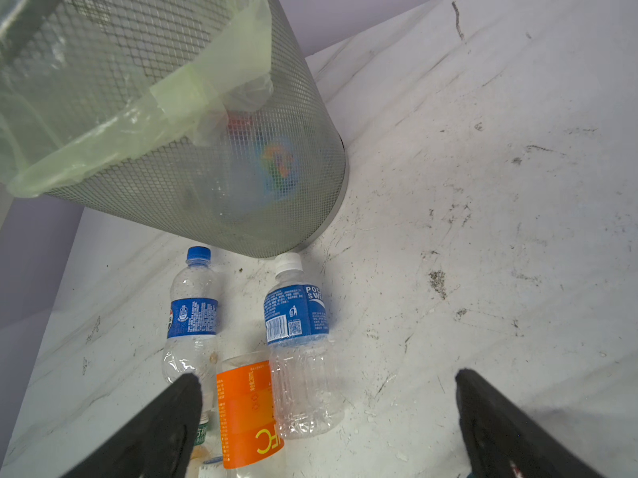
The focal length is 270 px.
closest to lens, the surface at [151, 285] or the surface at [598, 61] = surface at [598, 61]
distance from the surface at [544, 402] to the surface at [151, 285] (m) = 0.53
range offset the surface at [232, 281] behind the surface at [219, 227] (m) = 0.14
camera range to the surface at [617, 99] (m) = 0.24
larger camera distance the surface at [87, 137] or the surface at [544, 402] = surface at [544, 402]
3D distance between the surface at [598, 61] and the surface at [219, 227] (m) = 0.41
